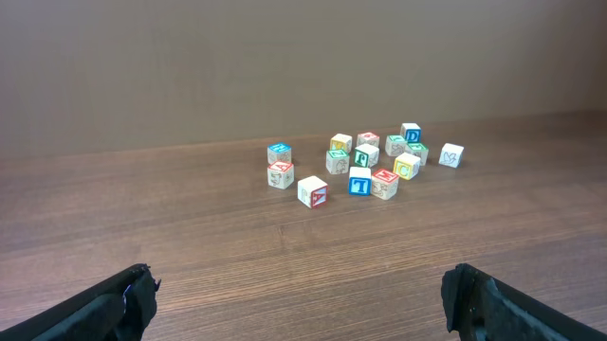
> please estimate depth for the block @ (313,188)
Give it in inches. Tell me briefly.
It's roughly 16.0 inches from the lens.
> Would the block @ (313,188) go between two walls 3 inches apart?
yes
